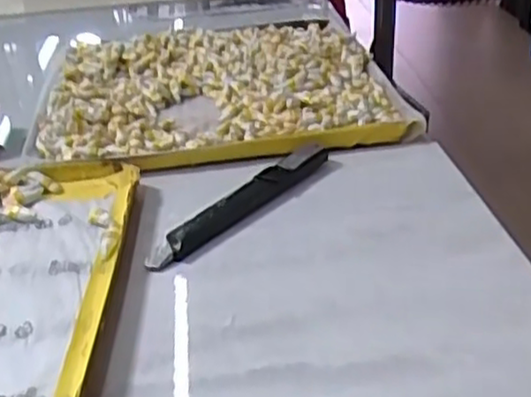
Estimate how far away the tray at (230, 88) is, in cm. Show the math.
Endpoints: (34, 136), (396, 95)
True size ≈ 26.6 cm
Size in the image = √((396 − 34)² + (136 − 95)²) = 364 px
Focal length ≈ 700 px
Depth = focal length × true size / size in the image = 700 × 26.6 / 364 = 51.2 cm
